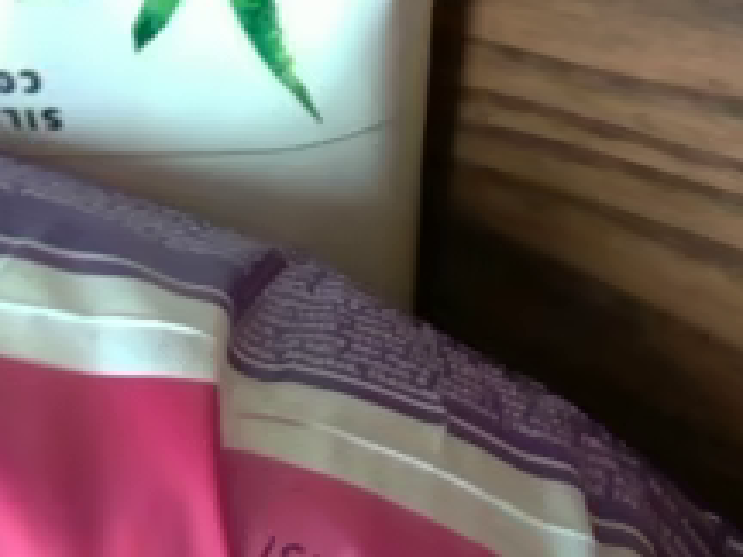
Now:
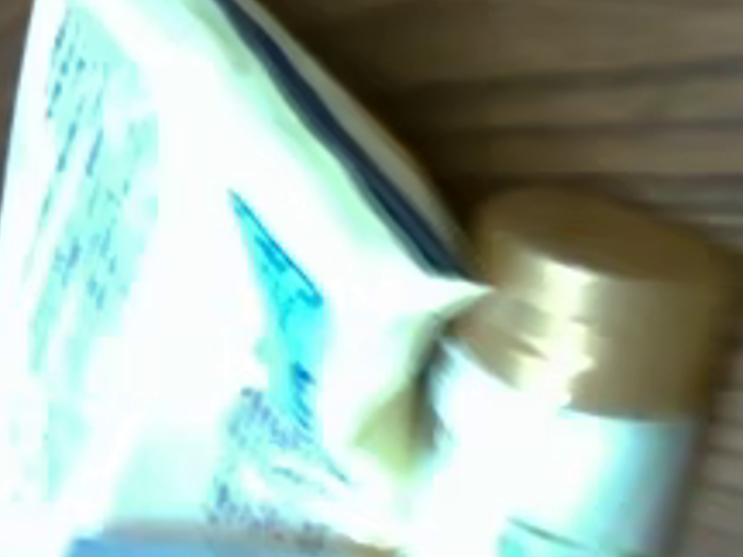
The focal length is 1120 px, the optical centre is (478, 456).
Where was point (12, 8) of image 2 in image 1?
out of view
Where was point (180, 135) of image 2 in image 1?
out of view
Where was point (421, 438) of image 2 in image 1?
out of view
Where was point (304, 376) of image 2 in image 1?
out of view
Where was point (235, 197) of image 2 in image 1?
out of view
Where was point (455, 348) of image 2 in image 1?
out of view
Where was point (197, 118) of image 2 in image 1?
out of view
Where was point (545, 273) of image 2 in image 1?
out of view
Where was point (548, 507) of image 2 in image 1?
out of view
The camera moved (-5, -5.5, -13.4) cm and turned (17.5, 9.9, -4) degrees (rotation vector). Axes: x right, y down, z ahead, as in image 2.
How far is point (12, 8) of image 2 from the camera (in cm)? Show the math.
In image 1: out of view, so can't triangulate
Depth by eye ≈ 34.3 cm
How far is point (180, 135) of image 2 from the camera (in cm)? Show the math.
In image 1: out of view, so can't triangulate
Depth by eye ≈ 21.6 cm
